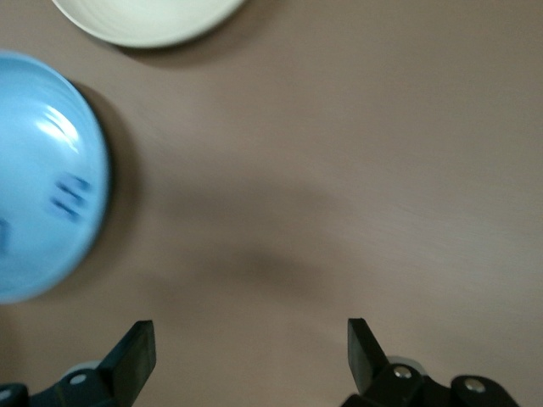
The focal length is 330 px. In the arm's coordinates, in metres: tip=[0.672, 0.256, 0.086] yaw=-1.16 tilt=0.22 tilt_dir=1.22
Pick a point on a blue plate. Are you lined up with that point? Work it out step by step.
Blue plate: at (53, 150)
Going straight down, the gripper lands at: (276, 287)
Offset right in the picture ≈ -0.190 m
Offset up in the picture ≈ 0.112 m
Picture right, in the arm's axes = (cos(yaw), sin(yaw)) = (cos(-1.16), sin(-1.16)) = (0.399, -0.917)
Picture up, in the arm's axes = (-sin(yaw), cos(yaw)) = (0.917, 0.399)
Move = offset right × picture right + offset up × picture up = -0.190 × (0.399, -0.917) + 0.112 × (0.917, 0.399) = (0.027, 0.219) m
Goal = tip + move = (0.672, 0.256) + (0.027, 0.219) = (0.699, 0.475) m
Distance to move = √(0.027² + 0.219²) = 0.221 m
Lined up (within 0.02 m)? 0.221 ≥ 0.02, so no
